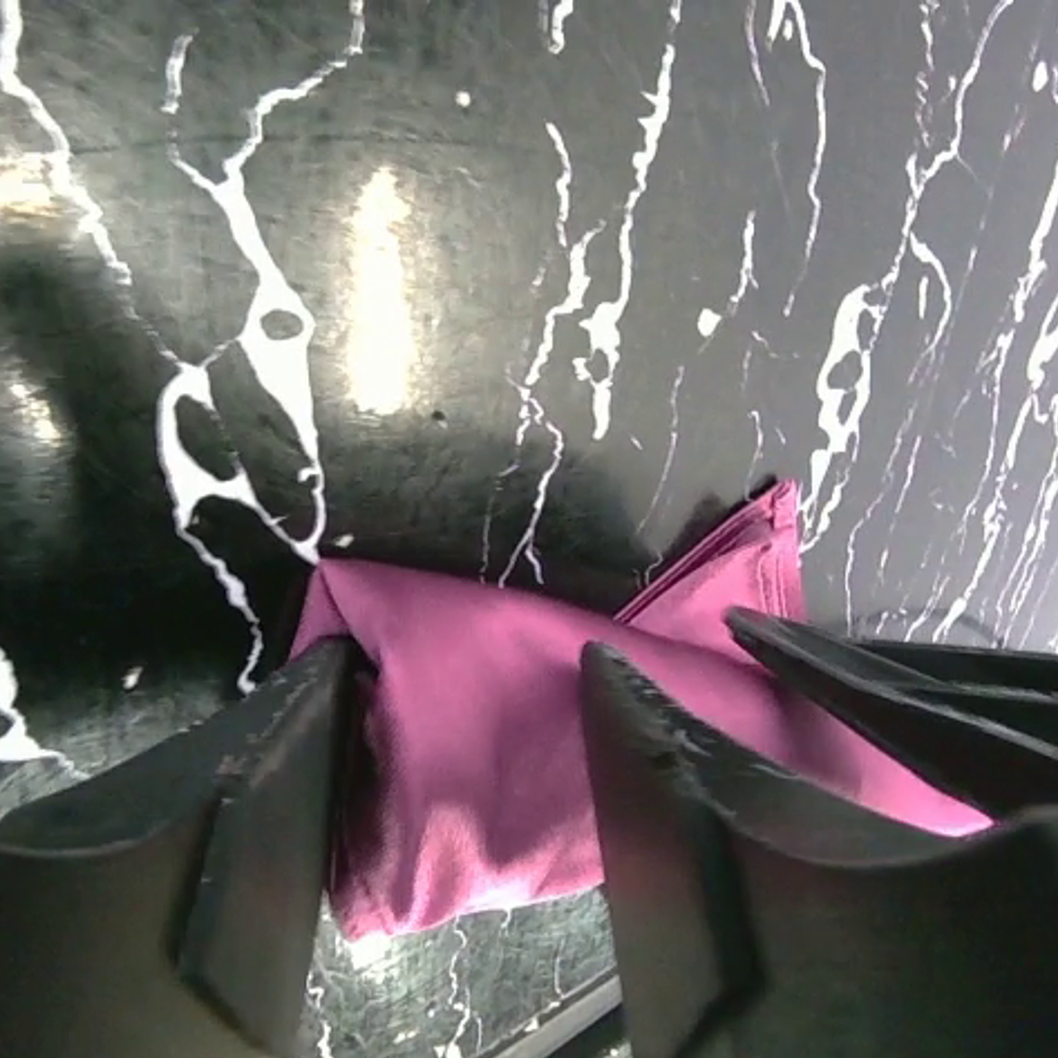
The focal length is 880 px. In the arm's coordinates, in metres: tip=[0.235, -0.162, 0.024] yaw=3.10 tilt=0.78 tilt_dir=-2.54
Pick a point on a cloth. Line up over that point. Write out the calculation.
Cloth: pixel (473, 815)
Spot straight below the gripper: (457, 655)
Gap right in the image ~ -0.007 m
Gap up in the image ~ -0.020 m
Image right, in the arm's axes = (cos(yaw), sin(yaw)) = (cos(3.10), sin(3.10)) = (-0.999, 0.042)
Image up, in the arm's axes = (-sin(yaw), cos(yaw)) = (-0.042, -0.999)
Move = gap right * image right + gap up * image up = -0.007 * (-0.999, 0.042) + (-0.020) * (-0.042, -0.999) = (0.008, 0.020) m
New position = tip + move = (0.235, -0.162) + (0.008, 0.020) = (0.243, -0.142) m
Length of the move = sqrt(0.008**2 + 0.020**2) = 0.022 m
Lined up before the move (within 0.02 m)? 0.022 >= 0.02, so no
